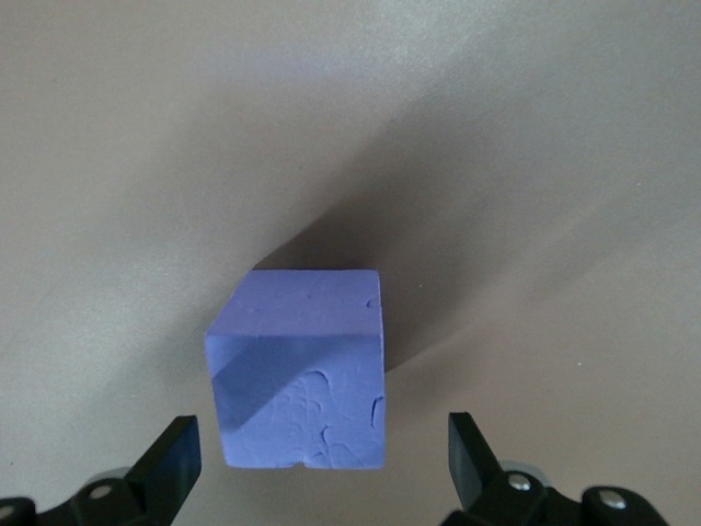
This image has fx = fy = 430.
Tell me if the purple block at 296,342 would slide into a 11 centimetres opening without touching the sides.
Answer: yep
